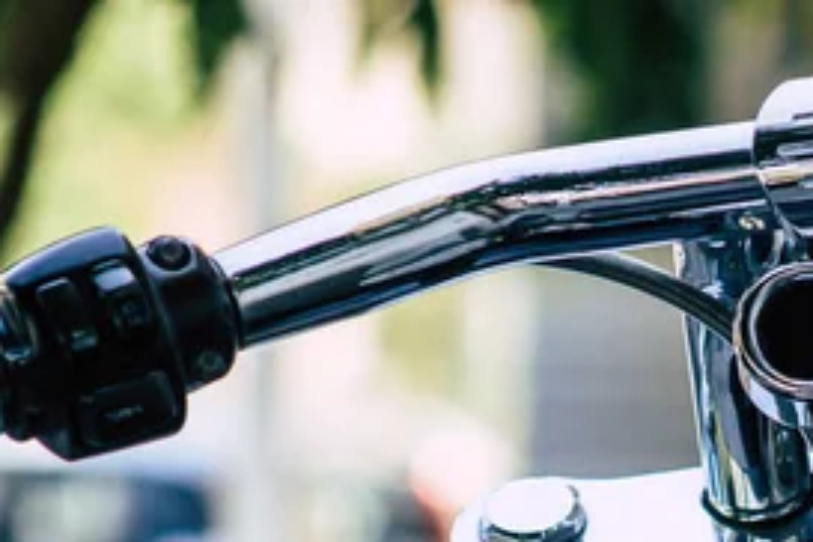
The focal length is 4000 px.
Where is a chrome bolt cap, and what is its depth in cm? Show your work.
Position in the image: (534, 519)
Endpoints: (477, 528), (582, 510)
Apparent size = sqrt((582 - 477)^2 + (528 - 510)^2) = 107 px
True size ≈ 4.3 cm
Depth = focal length * true size / apparent size = 4000 * 4.3 / 107 = 160.7 cm
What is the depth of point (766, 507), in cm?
157.5
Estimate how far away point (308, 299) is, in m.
1.509
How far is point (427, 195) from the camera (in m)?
1.514
